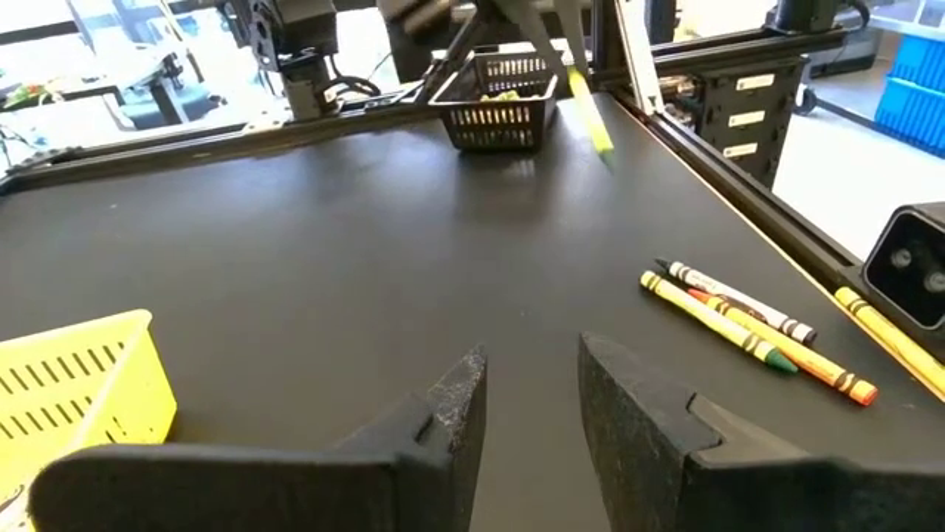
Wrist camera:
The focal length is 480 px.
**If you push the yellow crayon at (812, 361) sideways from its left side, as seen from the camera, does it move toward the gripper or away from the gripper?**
away from the gripper

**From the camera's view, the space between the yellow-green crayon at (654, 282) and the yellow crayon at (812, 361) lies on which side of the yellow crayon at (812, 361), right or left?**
left

